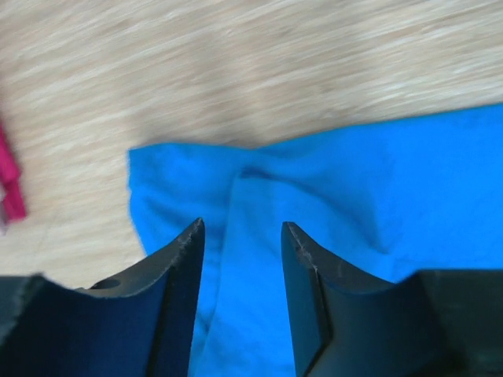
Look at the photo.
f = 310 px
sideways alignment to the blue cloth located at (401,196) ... Right 3.7 inches.
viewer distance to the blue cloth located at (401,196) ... 7.3 inches.
